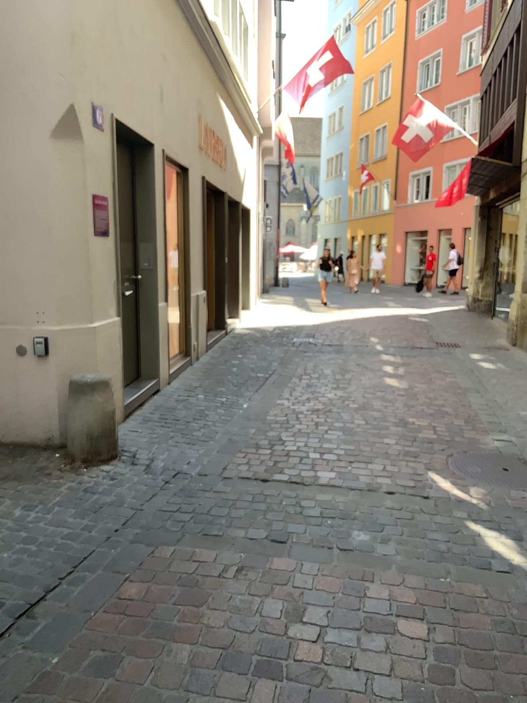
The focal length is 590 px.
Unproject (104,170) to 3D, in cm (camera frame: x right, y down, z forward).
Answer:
(-117, -130, 429)

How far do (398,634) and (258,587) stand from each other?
0.59 metres

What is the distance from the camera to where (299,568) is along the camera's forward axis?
8.44 feet

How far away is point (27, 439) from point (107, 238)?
5.12ft

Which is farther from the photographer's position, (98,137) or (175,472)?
(98,137)

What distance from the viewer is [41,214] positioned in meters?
3.84

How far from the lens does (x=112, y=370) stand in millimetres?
4480

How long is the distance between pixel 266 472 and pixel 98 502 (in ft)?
3.43

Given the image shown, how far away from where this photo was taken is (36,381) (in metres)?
4.00

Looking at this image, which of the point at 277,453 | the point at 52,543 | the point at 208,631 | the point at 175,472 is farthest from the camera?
the point at 277,453

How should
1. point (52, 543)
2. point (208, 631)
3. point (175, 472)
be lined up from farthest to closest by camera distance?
point (175, 472)
point (52, 543)
point (208, 631)

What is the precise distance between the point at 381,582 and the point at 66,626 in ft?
4.12

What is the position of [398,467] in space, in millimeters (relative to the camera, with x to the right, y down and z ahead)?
(869, 765, 3850)

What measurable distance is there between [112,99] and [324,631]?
4053mm

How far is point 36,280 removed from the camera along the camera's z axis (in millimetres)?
3932

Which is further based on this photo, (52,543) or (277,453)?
(277,453)

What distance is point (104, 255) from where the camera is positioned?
4418mm

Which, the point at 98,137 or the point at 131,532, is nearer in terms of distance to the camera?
the point at 131,532

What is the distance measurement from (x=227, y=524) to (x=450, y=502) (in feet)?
4.18

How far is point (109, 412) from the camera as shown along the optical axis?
151 inches

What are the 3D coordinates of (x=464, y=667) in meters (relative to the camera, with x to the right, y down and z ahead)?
(0.66, 1.06, 1.97)

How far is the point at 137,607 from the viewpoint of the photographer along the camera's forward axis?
89.4 inches

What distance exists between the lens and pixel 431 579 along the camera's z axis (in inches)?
98.5
